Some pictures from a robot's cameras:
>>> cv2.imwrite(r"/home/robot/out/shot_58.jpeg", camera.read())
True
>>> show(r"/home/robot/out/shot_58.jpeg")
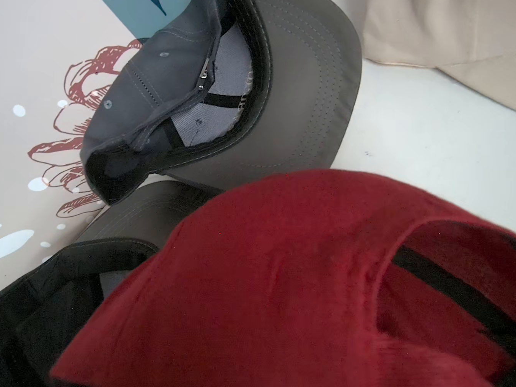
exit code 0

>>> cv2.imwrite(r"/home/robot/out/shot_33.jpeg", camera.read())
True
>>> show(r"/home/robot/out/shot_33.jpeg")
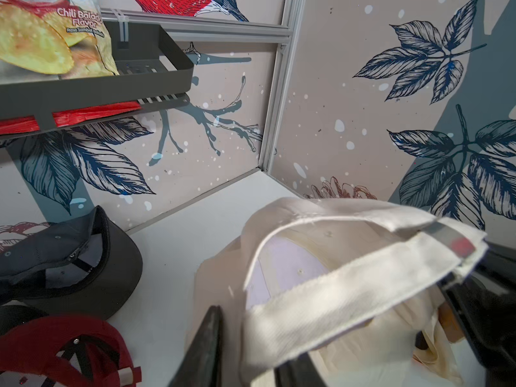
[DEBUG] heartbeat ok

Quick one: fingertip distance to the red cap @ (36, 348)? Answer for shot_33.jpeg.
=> 29.1 centimetres.
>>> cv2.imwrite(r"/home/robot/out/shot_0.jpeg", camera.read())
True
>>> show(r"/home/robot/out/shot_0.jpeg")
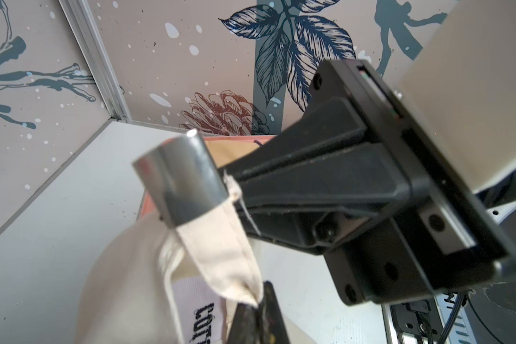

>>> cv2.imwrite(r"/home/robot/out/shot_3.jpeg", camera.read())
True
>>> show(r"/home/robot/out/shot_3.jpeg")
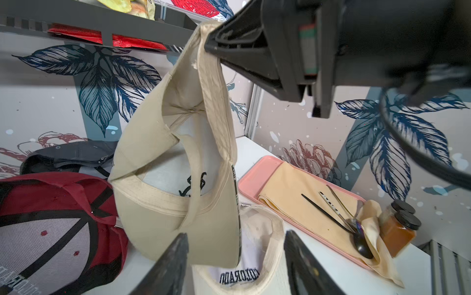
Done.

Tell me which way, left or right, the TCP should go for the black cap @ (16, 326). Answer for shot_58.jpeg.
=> Left.
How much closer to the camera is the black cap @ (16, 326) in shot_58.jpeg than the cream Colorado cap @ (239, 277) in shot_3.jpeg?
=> 7.4 centimetres.
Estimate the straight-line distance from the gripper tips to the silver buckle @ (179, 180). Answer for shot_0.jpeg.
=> 5.6 centimetres.
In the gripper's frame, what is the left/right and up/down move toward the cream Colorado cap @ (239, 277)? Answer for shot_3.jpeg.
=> Right: 1.0 centimetres, down: 25.6 centimetres.
